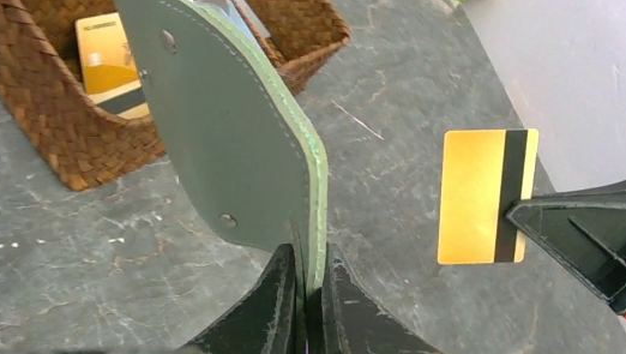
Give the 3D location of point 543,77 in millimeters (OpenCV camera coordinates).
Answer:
(360, -155, 807)

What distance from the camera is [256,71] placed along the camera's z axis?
0.427 ft

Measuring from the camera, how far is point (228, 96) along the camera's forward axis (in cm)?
14.4

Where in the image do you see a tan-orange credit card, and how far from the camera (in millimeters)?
(486, 196), 307 millimeters

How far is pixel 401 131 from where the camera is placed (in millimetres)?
581

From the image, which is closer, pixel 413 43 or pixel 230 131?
pixel 230 131

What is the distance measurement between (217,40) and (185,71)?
0.02 meters

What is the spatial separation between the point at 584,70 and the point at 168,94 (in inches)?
29.60

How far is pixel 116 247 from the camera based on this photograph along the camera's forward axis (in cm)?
32.7

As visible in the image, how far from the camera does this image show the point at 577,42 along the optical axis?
2.521 feet

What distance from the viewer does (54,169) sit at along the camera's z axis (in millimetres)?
319

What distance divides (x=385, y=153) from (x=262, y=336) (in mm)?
470

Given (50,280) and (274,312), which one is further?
(50,280)

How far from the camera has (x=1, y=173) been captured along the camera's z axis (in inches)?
12.07

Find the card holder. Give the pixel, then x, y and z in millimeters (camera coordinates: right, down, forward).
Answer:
(220, 131), at (-28, -14, 157)

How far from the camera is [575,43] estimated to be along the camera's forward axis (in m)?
0.77

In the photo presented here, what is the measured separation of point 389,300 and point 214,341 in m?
0.38

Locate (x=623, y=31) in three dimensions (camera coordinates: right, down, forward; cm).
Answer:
(43.3, -20.3, 72.2)

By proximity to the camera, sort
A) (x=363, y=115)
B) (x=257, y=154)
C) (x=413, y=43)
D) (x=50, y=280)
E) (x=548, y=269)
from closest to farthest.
1. (x=257, y=154)
2. (x=50, y=280)
3. (x=363, y=115)
4. (x=548, y=269)
5. (x=413, y=43)
